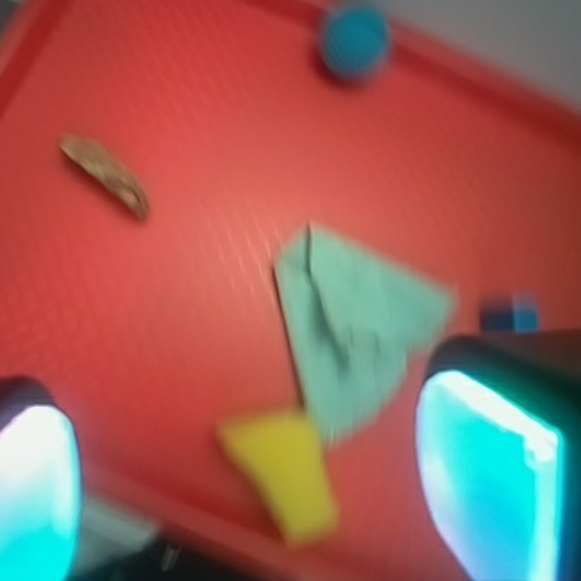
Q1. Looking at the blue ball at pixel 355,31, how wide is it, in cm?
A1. Approx. 3.8 centimetres.

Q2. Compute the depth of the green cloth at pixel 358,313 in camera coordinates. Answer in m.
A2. Approx. 0.247 metres.

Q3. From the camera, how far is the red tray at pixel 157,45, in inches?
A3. Approx. 11.1 inches.

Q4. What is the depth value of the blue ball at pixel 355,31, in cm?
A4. Approx. 26.3 centimetres.

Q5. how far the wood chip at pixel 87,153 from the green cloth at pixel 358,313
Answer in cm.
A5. Approx. 16.2 centimetres.

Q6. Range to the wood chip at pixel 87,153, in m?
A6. Approx. 0.245 metres.

